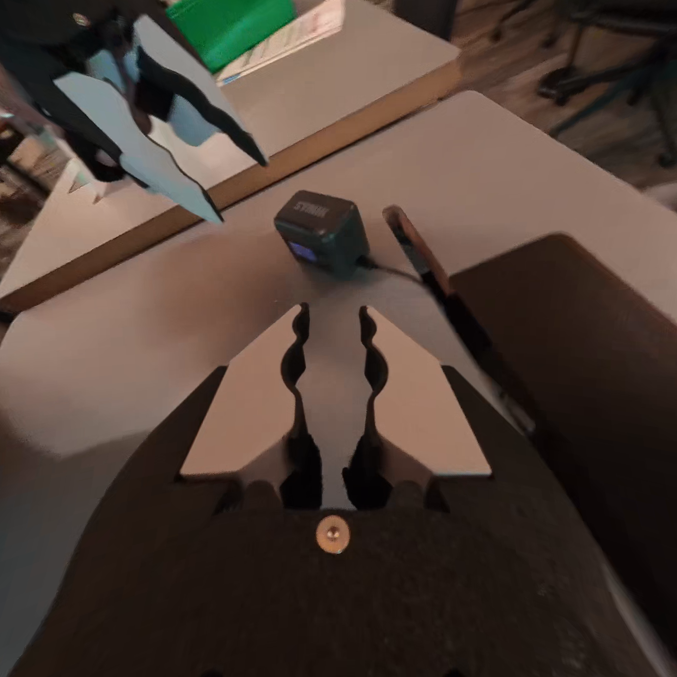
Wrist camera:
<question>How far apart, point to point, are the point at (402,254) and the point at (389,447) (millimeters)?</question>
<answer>235 millimeters</answer>
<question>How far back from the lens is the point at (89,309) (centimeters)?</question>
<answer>39.8 centimeters</answer>
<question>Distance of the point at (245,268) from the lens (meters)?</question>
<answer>0.335 meters</answer>
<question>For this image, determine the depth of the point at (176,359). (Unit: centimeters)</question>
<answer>29.8 centimeters</answer>
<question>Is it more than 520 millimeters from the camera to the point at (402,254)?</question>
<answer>no</answer>
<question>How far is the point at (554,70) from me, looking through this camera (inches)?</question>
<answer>58.0 inches</answer>
